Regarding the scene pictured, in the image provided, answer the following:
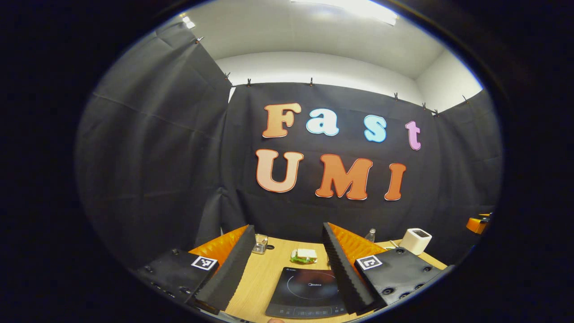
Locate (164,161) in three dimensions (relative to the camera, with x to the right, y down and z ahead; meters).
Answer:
(-0.573, -0.014, 0.484)

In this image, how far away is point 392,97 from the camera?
839mm

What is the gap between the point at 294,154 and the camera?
3.070ft

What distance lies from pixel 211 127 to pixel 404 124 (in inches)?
56.01

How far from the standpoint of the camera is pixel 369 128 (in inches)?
33.80

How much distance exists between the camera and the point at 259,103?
1.01m

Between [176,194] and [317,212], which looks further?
[317,212]

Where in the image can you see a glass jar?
(259, 244)

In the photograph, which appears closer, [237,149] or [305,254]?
[305,254]

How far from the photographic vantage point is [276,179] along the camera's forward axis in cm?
94.6

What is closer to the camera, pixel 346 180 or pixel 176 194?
pixel 176 194

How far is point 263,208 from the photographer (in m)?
0.95

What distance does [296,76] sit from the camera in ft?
3.32

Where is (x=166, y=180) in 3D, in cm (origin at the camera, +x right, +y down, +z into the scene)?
(-57.6, 8.8, 49.8)

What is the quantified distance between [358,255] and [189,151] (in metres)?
0.85

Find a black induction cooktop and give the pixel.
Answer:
(307,292)

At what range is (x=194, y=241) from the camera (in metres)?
0.62

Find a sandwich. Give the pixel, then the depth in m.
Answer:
(304, 255), 0.612 m

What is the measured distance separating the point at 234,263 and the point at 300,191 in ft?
2.80

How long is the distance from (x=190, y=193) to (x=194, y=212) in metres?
0.14
